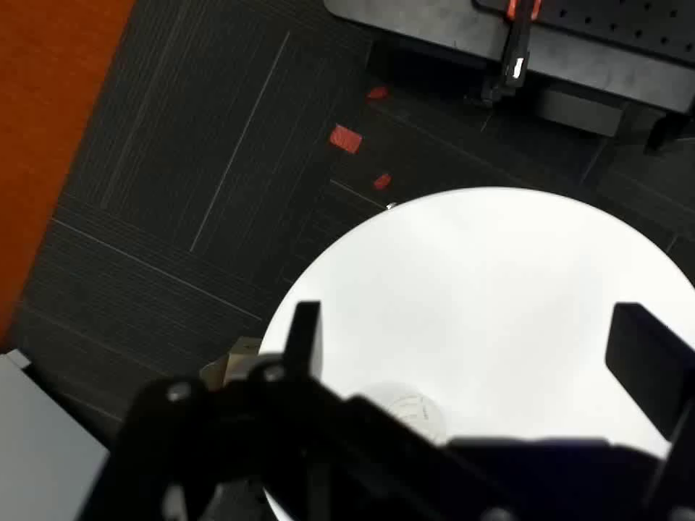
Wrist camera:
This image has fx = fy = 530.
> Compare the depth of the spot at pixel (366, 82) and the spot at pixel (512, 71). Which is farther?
the spot at pixel (366, 82)
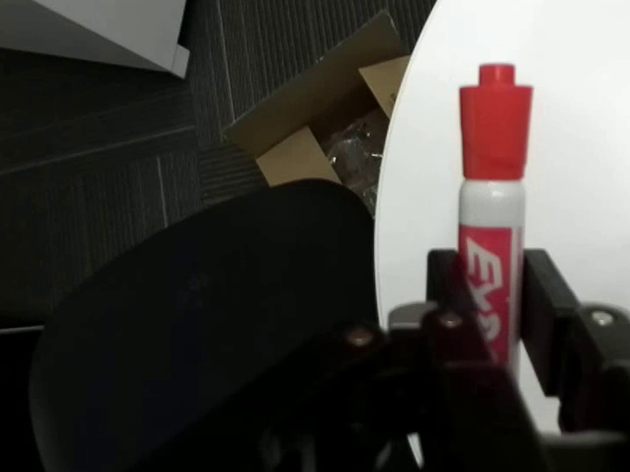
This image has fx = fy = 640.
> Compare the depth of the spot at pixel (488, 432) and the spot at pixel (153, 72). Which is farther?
the spot at pixel (153, 72)
